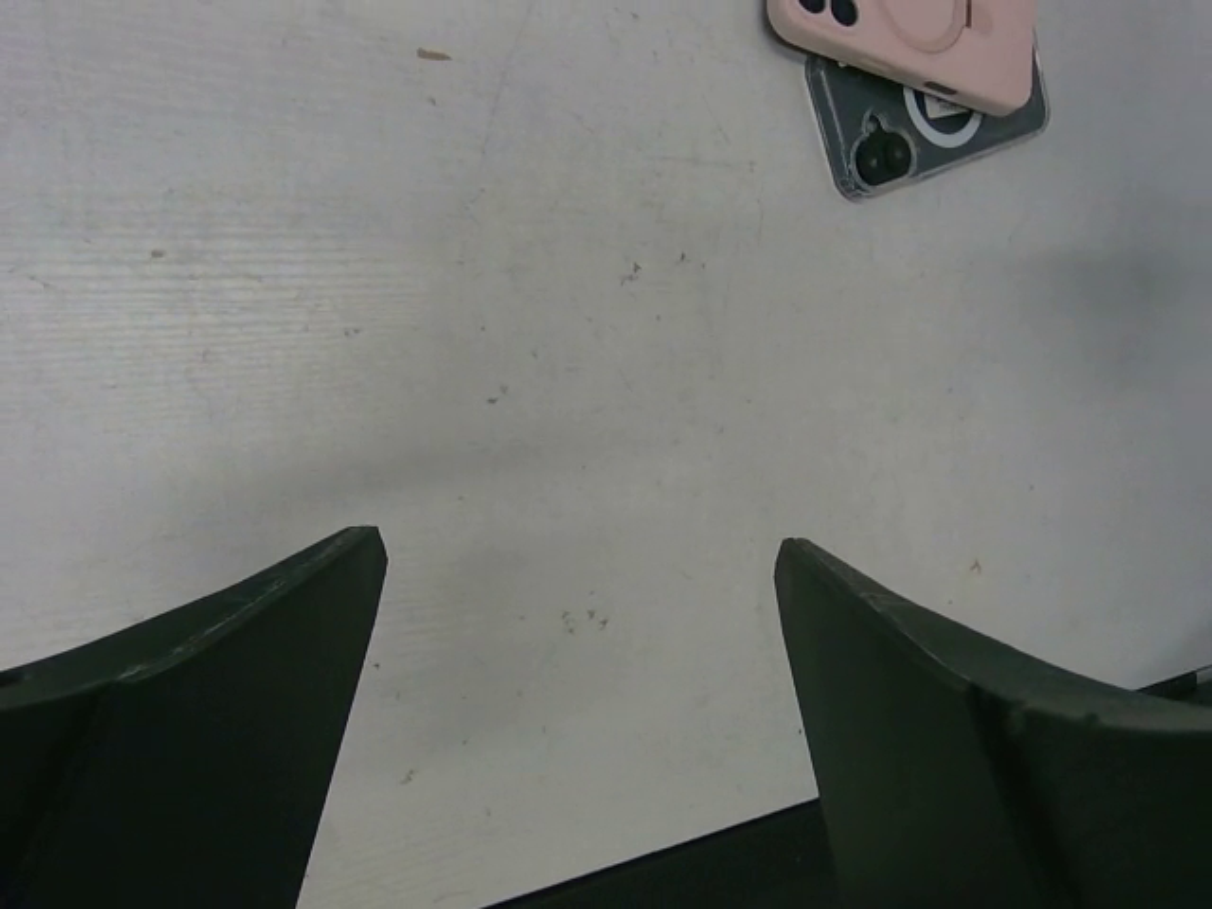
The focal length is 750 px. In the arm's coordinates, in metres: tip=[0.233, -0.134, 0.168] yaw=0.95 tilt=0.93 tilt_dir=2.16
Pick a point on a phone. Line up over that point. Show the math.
Phone: pixel (891, 137)
Spot straight below the gripper: (422, 492)
Error right in the image ~ 0.222 m
Error up in the image ~ 0.169 m
Image right, in the arm's axes = (cos(yaw), sin(yaw)) = (cos(0.95), sin(0.95)) = (0.582, 0.813)
Image up, in the arm's axes = (-sin(yaw), cos(yaw)) = (-0.813, 0.582)
Move = error right * image right + error up * image up = 0.222 * (0.582, 0.813) + 0.169 * (-0.813, 0.582) = (-0.008, 0.279) m
Goal = tip + move = (0.233, -0.134) + (-0.008, 0.279) = (0.225, 0.145) m
Length of the move = sqrt((-0.008)**2 + 0.279**2) = 0.279 m
Already lined up (within 0.02 m)? 0.279 >= 0.02, so no
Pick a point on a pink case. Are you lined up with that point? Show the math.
Pink case: pixel (966, 52)
Spot straight below the gripper: (422, 492)
Error right in the image ~ 0.257 m
Error up in the image ~ 0.212 m
Image right, in the arm's axes = (cos(yaw), sin(yaw)) = (cos(0.95), sin(0.95)) = (0.582, 0.813)
Image up, in the arm's axes = (-sin(yaw), cos(yaw)) = (-0.813, 0.582)
Move = error right * image right + error up * image up = 0.257 * (0.582, 0.813) + 0.212 * (-0.813, 0.582) = (-0.023, 0.332) m
Goal = tip + move = (0.233, -0.134) + (-0.023, 0.332) = (0.210, 0.198) m
Length of the move = sqrt((-0.023)**2 + 0.332**2) = 0.333 m
Lined up (within 0.02 m)? 0.333 >= 0.02, so no
